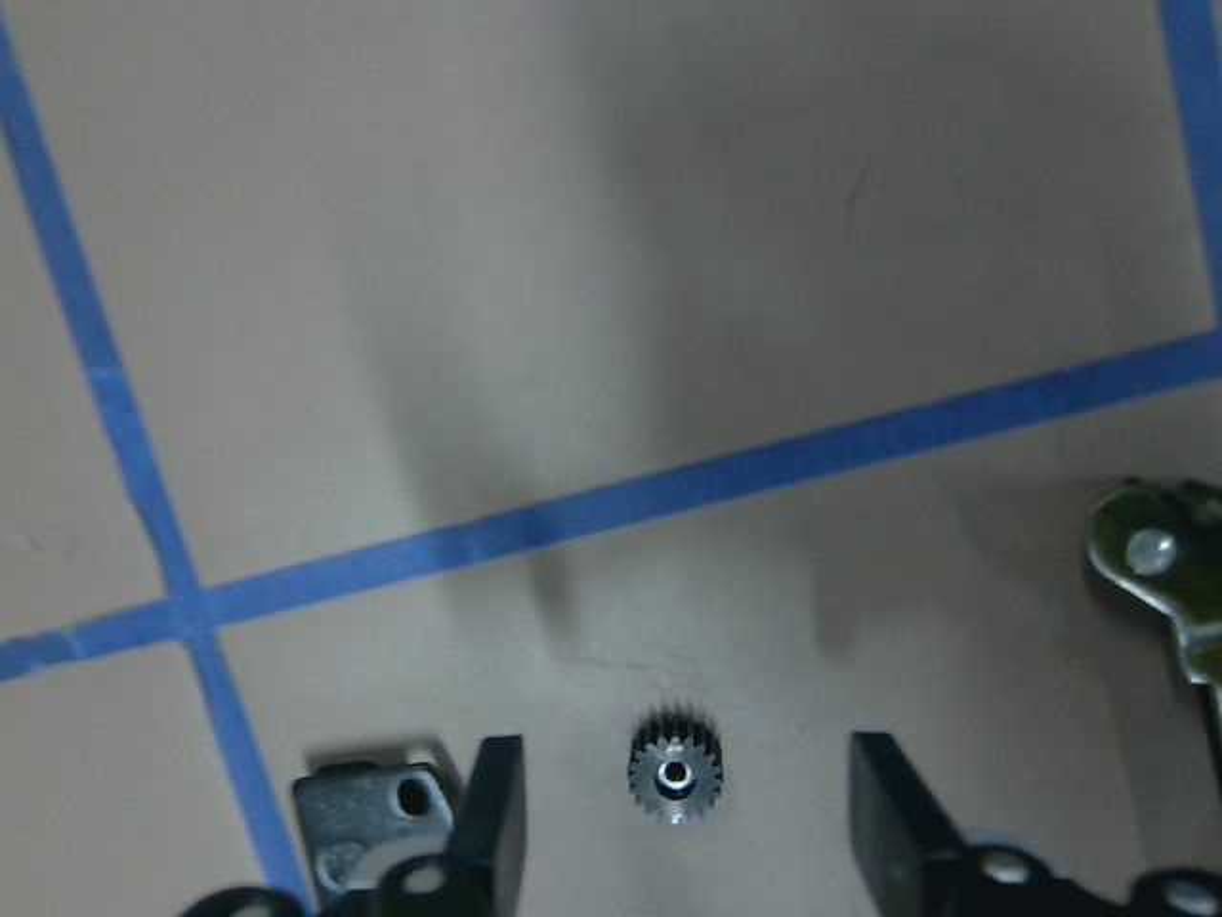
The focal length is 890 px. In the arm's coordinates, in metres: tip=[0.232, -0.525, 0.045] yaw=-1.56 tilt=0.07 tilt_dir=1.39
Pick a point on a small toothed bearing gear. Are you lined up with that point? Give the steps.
Small toothed bearing gear: at (676, 774)
Going straight down, the gripper lands at: (685, 694)
Gap right in the picture ≈ -0.002 m
Gap up in the picture ≈ -0.017 m
Picture right, in the arm's axes = (cos(yaw), sin(yaw)) = (cos(-1.56), sin(-1.56)) = (0.011, -1.000)
Picture up, in the arm's axes = (-sin(yaw), cos(yaw)) = (1.000, 0.011)
Move = gap right × picture right + gap up × picture up = -0.002 × (0.011, -1.000) + (-0.017) × (1.000, 0.011) = (-0.017, 0.002) m
Goal = tip + move = (0.232, -0.525) + (-0.017, 0.002) = (0.215, -0.523) m
Length of the move = √((-0.017)² + 0.002²) = 0.017 m
Lined up (within 0.02 m)? 0.017 < 0.02, so yes
